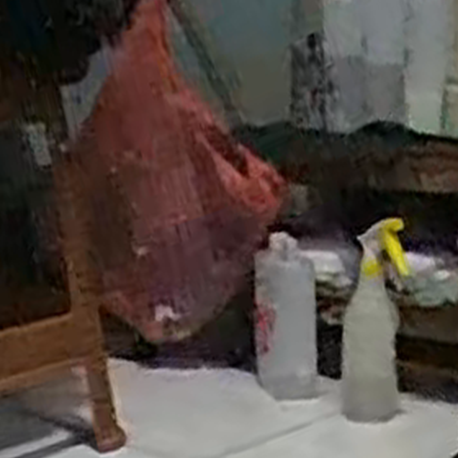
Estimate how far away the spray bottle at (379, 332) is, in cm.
149.6
